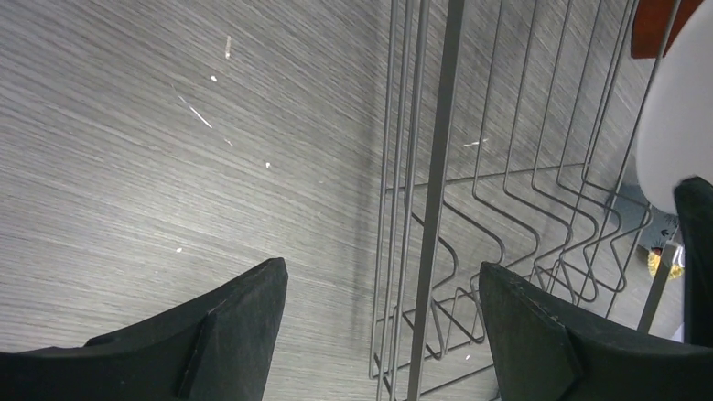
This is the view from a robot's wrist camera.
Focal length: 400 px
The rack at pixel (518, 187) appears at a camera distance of 35.4 cm.
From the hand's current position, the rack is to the right.
